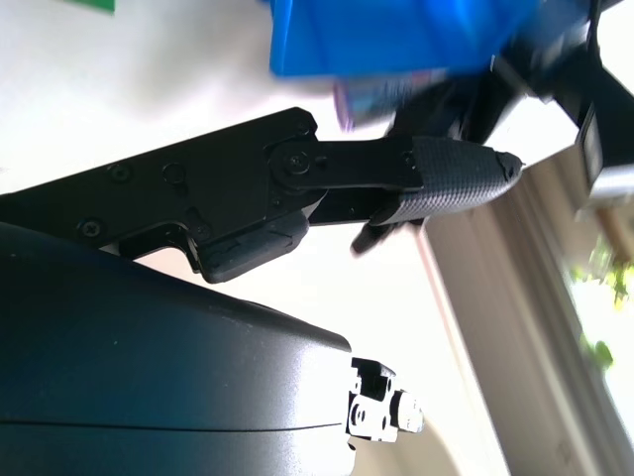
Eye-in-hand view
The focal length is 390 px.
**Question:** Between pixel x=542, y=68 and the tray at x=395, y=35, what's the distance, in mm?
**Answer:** Roughly 112 millimeters.

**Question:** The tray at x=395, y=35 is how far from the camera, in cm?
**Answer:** Roughly 30 centimeters.

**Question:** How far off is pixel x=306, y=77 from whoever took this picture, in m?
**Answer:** Roughly 0.26 meters.

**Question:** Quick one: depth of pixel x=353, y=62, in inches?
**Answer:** Roughly 11 inches.

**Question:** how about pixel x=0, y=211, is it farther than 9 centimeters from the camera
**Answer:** No.

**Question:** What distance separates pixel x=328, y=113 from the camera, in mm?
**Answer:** Roughly 435 millimeters.

